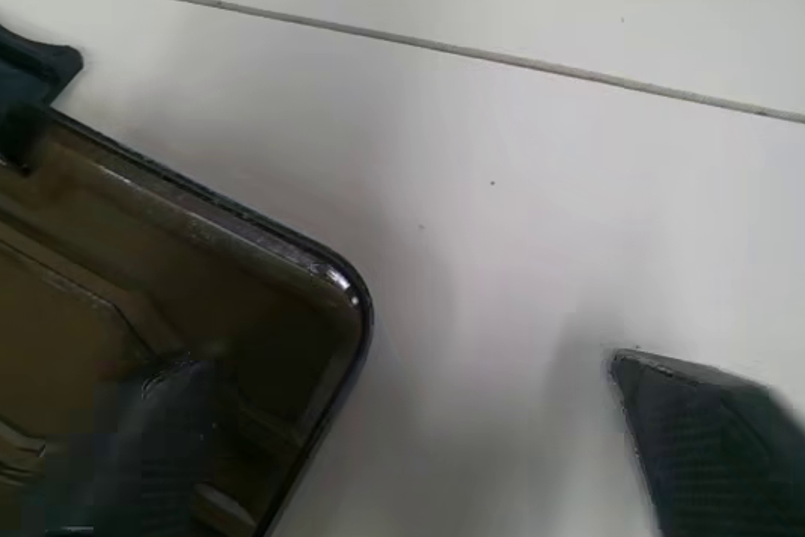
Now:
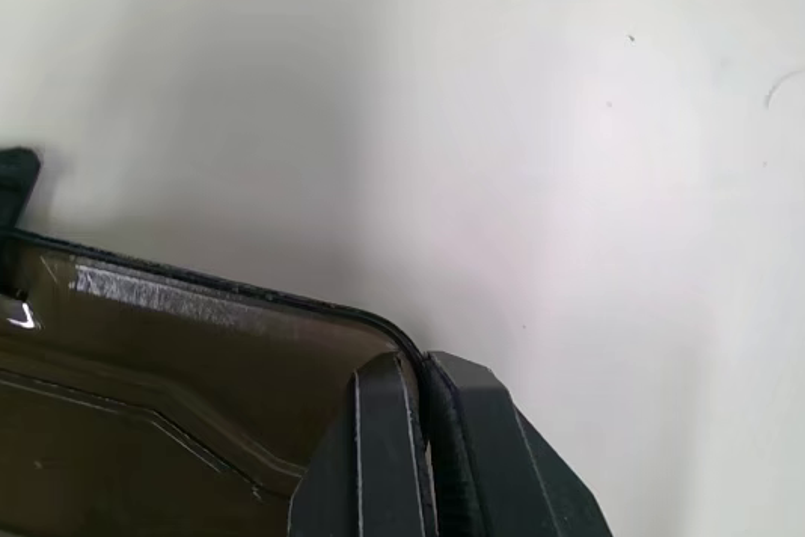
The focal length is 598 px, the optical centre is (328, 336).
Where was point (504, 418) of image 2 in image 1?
on the gripper
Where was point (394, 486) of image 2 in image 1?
on the gripper
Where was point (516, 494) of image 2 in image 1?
on the gripper
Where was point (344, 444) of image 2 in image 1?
on the gripper
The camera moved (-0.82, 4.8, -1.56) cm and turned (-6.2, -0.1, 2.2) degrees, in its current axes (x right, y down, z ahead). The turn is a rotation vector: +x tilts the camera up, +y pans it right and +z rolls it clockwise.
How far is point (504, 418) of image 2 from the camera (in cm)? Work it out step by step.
Same point in image 1: it moves with the camera, so can't triangulate
Estimated depth ≈ 7.3 cm
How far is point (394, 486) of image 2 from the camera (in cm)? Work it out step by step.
Same point in image 1: it moves with the camera, so can't triangulate
Estimated depth ≈ 6.5 cm
